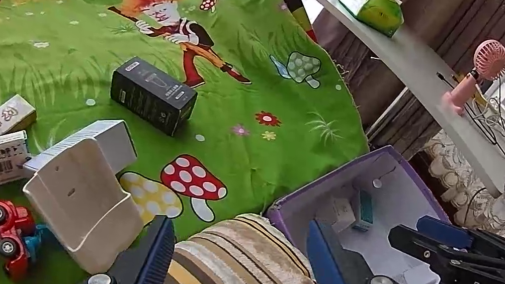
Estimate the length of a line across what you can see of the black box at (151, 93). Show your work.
True size ≈ 5.1 cm
Opposite edges: (138, 115), (164, 72)
Size in pixels = √((164 − 138)² + (115 − 72)²) = 50 px
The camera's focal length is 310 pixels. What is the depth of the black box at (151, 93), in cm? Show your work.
Depth = focal length × true size ÷ size in pixels = 310 × 5.1 ÷ 50 = 31.6 cm
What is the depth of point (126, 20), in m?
0.426
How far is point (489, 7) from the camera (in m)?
0.950
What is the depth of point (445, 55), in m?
1.183
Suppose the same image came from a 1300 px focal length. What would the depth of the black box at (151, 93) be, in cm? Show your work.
Depth = focal length × true size ÷ size in pixels = 1300 × 5.1 ÷ 50 = 132.6 cm
